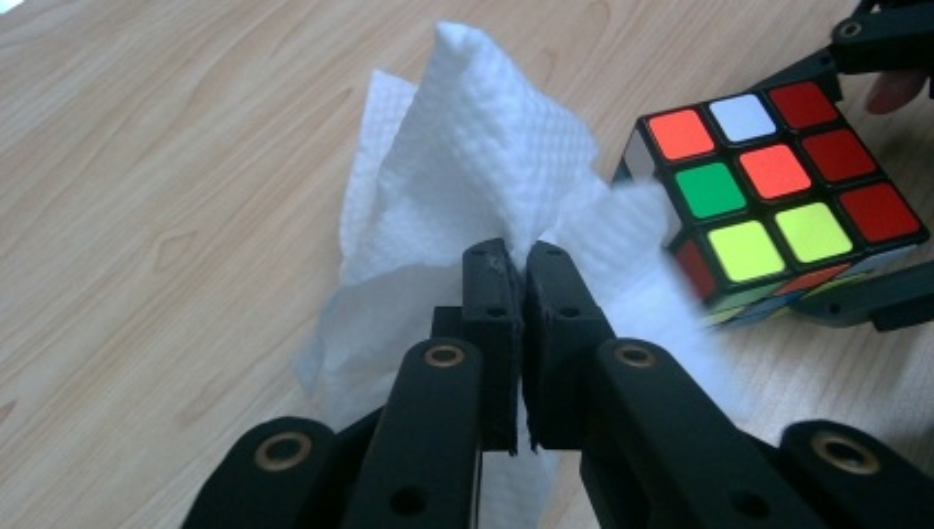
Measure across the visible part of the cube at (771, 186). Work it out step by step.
True size ≈ 5.7 cm
Opposite edges: (673, 250), (853, 134)
Apparent size = √((853 − 673)² + (250 − 134)²) = 214 px
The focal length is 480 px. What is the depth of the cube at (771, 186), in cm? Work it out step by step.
Distance = focal length × true size / apparent size = 480 × 5.7 / 214 = 12.8 cm
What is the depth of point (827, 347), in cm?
16.2
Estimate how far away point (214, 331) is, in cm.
17.6
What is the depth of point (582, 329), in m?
0.07
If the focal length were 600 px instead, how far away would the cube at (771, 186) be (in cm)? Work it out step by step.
Distance = focal length × true size / apparent size = 600 × 5.7 / 214 = 16.0 cm
